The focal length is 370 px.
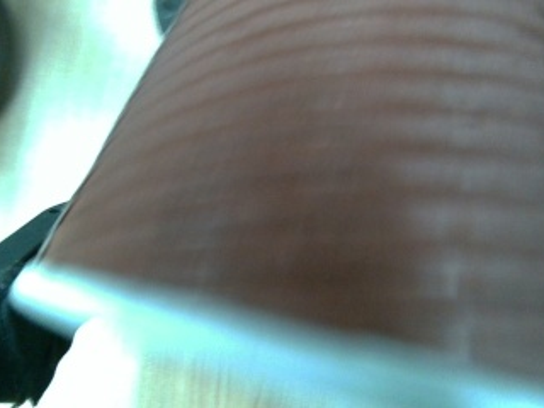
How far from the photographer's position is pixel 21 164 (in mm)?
142

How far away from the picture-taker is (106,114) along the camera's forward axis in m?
0.151

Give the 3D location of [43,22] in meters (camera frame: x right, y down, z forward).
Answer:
(-0.097, -0.077, 0.150)

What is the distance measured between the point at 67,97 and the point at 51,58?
0.018 meters

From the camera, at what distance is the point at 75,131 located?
148 millimetres

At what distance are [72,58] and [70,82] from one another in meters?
0.011

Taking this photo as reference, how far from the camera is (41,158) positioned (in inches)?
5.67

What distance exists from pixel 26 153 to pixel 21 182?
1.2 centimetres

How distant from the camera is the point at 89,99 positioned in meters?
0.151

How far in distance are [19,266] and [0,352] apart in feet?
0.049

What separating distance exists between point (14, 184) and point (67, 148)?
25 mm

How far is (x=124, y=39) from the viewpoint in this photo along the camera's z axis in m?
0.156

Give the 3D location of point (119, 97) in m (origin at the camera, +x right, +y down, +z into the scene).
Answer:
(-0.065, -0.045, 0.153)

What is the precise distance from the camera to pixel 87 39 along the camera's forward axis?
6.02 inches

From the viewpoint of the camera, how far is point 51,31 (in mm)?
150

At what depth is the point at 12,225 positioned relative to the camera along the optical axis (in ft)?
0.456

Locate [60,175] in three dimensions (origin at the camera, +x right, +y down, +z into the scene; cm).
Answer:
(-8.7, -1.1, 14.5)
